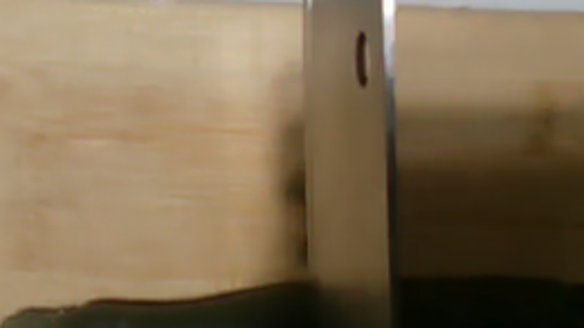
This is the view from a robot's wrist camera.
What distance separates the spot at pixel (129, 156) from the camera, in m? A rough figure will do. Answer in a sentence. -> The camera is 0.28 m from the spot at pixel (129, 156).
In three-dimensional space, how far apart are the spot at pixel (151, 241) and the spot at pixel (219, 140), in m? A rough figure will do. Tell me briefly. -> 0.03 m or so.
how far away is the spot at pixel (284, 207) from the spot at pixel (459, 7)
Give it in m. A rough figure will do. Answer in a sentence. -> I get 0.08 m.
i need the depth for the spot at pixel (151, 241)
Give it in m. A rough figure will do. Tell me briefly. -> About 0.28 m from the camera.
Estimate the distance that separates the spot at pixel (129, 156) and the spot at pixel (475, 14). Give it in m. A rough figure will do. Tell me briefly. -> Just about 0.10 m.
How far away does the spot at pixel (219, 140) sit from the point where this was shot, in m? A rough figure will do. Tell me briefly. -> Maybe 0.28 m.
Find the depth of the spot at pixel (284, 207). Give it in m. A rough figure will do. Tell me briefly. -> Around 0.29 m.
